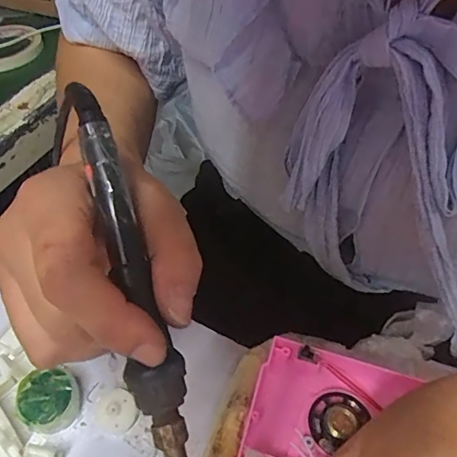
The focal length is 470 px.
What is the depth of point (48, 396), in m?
0.252
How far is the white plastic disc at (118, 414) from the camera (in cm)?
26.2
